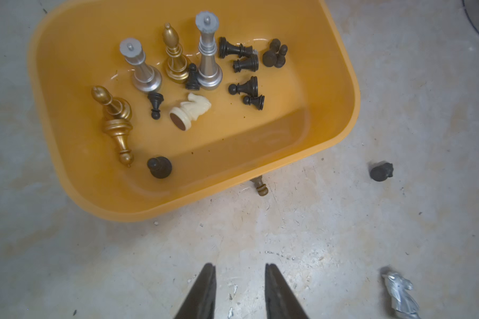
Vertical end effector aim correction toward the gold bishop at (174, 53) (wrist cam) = Up
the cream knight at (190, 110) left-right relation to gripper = Left
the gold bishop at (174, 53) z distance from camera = 16.9 cm
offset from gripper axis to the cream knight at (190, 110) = 4.4 cm to the left and 5.3 cm up
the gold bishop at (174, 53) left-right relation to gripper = Left
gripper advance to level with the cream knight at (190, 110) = 12.4 cm
